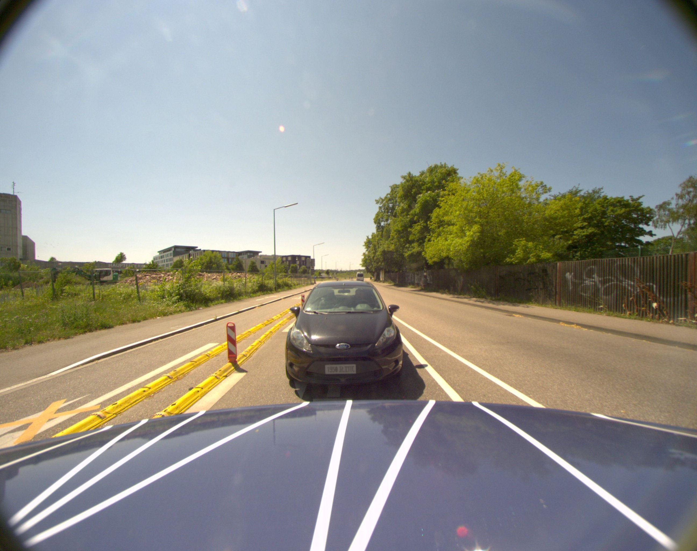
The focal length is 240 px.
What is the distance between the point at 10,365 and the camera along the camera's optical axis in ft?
15.8

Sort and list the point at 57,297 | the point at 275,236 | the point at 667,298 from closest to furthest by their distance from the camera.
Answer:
the point at 667,298, the point at 57,297, the point at 275,236

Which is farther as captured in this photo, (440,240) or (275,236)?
(275,236)

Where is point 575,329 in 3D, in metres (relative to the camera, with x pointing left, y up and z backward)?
(-7.03, -1.60, -7.65)

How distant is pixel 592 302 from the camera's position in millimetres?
9500

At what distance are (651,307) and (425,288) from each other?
17.7m

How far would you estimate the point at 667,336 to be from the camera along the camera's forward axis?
6310 mm

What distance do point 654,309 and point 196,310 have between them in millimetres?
17332

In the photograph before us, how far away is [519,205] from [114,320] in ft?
73.5

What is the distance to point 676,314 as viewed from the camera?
23.6ft

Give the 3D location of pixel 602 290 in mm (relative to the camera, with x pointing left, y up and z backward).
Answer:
(-9452, -449, -9160)

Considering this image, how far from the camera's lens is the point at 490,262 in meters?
16.4

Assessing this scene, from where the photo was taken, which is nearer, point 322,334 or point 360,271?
point 322,334

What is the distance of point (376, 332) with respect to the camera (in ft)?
11.2

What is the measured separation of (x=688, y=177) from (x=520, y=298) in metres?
64.8

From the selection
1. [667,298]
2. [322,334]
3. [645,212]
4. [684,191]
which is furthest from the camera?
[684,191]

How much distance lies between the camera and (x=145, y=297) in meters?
12.9

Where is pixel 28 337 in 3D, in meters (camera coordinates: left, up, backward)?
(7.58, -1.41, -5.78)

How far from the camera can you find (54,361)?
506 centimetres

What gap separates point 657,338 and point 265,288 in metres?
22.3

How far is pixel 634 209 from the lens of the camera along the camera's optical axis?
42413 mm

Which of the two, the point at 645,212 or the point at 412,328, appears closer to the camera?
the point at 412,328

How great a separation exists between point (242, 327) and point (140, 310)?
534 centimetres
